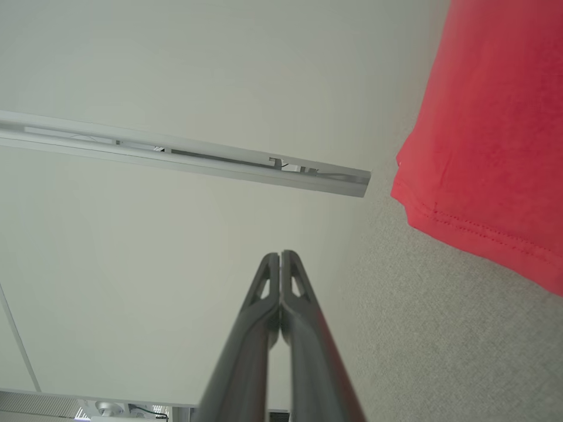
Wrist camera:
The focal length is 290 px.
Between pixel x=409, y=145 and pixel x=470, y=193, the one that comes first in depth is pixel x=470, y=193.
In camera coordinates, pixel x=137, y=111 has a depth of 67 centimeters.
From pixel x=137, y=111 to pixel x=315, y=194 it is 46 centimeters.
Pixel x=297, y=58 is at a depth of 62 centimeters.
The distance of pixel x=145, y=340 from pixel x=470, y=193 is about 109 centimeters.
distance from pixel x=335, y=259 to pixel x=297, y=58 is roughly 52 centimeters
